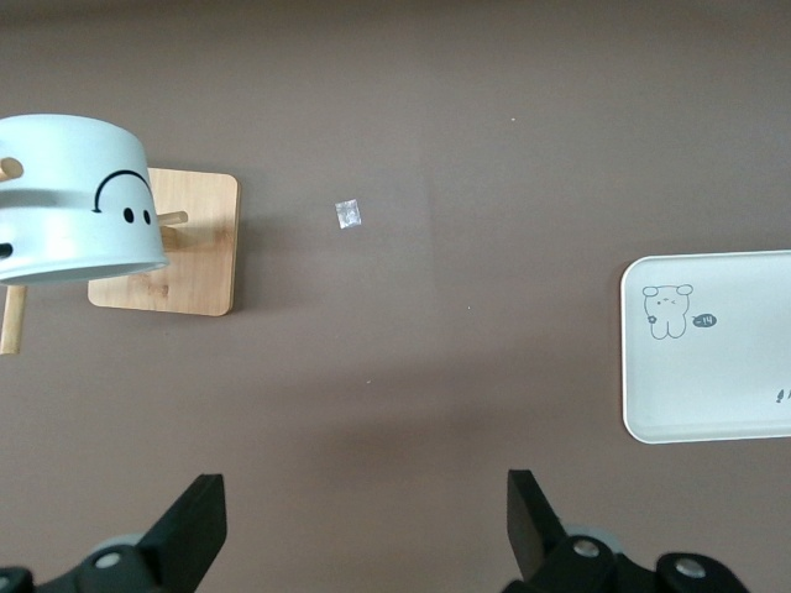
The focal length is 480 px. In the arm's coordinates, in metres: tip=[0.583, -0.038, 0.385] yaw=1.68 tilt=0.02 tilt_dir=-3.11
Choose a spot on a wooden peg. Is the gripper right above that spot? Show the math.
Wooden peg: pixel (17, 293)
Spot straight below the gripper: (390, 332)
Offset right in the image ≈ -0.240 m
Offset up in the image ≈ 0.062 m
Image right, in the arm's axes = (cos(yaw), sin(yaw)) = (cos(1.68), sin(1.68)) = (-0.109, 0.994)
Image up, in the arm's axes = (-sin(yaw), cos(yaw)) = (-0.994, -0.109)
Move = offset right × image right + offset up × image up = -0.240 × (-0.109, 0.994) + 0.062 × (-0.994, -0.109) = (-0.035, -0.245) m
New position = tip + move = (0.583, -0.038) + (-0.035, -0.245) = (0.548, -0.283) m
Distance to move = √((-0.035)² + (-0.245)²) = 0.247 m
Lined up (within 0.02 m)? 0.247 ≥ 0.02, so no
